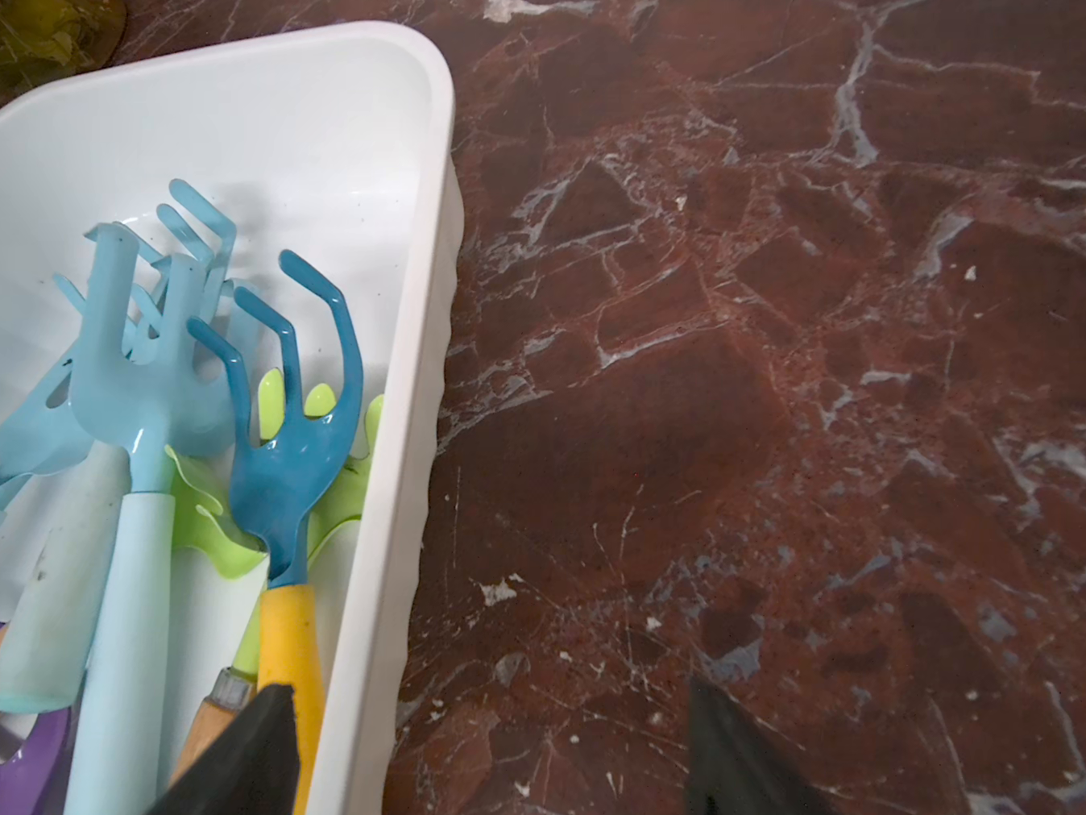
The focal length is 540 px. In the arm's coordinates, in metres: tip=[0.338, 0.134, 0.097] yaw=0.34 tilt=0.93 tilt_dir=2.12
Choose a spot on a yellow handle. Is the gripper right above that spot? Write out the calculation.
Yellow handle: at (289, 646)
Going straight down, the gripper lands at: (559, 691)
Error right in the image ≈ -0.081 m
Error up in the image ≈ 0.012 m
Image right, in the arm's axes = (cos(yaw), sin(yaw)) = (cos(0.34), sin(0.34)) = (0.943, 0.333)
Image up, in the arm's axes = (-sin(yaw), cos(yaw)) = (-0.333, 0.943)
Move = error right × image right + error up × image up = -0.081 × (0.943, 0.333) + 0.012 × (-0.333, 0.943) = (-0.080, -0.016) m
Goal = tip + move = (0.338, 0.134) + (-0.080, -0.016) = (0.258, 0.118) m
Distance to move = √((-0.080)² + (-0.016)²) = 0.082 m
Lined up (within 0.02 m)? 0.082 ≥ 0.02, so no
